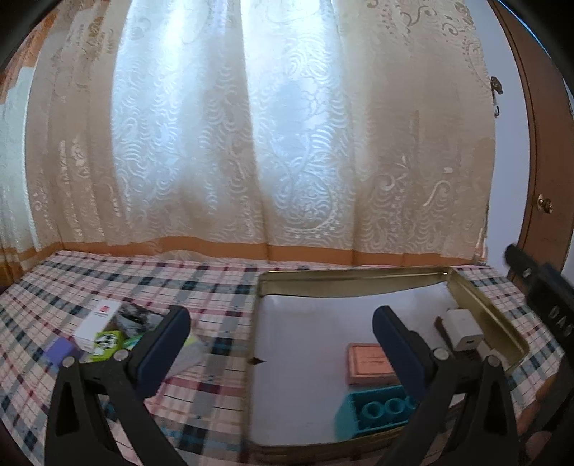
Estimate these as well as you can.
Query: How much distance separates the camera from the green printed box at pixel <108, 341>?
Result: 151 mm
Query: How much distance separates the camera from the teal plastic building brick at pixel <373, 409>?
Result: 101 mm
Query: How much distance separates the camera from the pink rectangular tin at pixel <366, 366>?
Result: 157 mm
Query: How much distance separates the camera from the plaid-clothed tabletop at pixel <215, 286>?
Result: 312 mm
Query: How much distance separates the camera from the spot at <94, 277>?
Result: 302 mm
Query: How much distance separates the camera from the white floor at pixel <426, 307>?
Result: 242 mm
